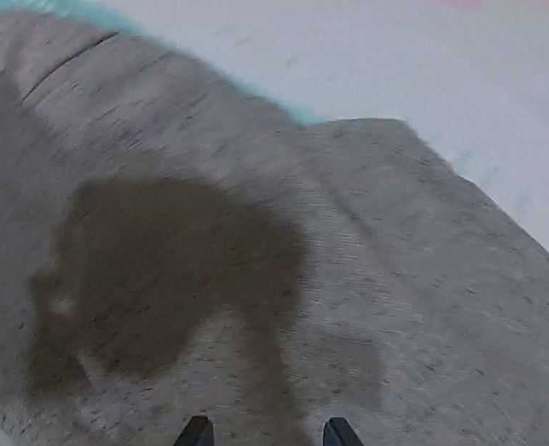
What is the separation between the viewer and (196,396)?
223mm

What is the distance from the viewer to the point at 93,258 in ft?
0.861

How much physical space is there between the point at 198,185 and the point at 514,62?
0.242 metres

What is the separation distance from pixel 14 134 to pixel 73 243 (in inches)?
3.92

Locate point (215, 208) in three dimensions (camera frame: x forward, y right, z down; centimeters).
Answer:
(27.7, -3.1, -0.8)

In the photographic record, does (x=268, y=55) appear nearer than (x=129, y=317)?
No

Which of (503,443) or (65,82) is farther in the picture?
(65,82)

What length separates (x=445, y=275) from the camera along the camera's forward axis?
0.832 ft

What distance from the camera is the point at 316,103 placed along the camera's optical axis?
0.318 metres

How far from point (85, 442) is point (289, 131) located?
0.200 meters

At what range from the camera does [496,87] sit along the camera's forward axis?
32.8 cm

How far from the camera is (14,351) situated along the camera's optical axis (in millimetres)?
235

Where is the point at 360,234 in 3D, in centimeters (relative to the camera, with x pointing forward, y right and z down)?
(26.8, 4.4, 0.5)

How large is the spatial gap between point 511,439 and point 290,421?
10.2 centimetres

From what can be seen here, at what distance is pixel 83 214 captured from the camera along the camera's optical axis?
277mm

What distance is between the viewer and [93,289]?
252 mm

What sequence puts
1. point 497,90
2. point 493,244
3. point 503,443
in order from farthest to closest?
1. point 497,90
2. point 493,244
3. point 503,443

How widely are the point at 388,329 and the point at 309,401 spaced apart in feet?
0.168

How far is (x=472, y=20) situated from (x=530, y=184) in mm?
168

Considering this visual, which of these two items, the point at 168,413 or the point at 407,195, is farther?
the point at 407,195

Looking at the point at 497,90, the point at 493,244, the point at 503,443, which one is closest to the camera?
the point at 503,443

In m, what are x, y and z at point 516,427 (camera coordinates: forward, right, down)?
(0.208, 0.111, 0.090)

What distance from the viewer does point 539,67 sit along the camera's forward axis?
0.342 metres
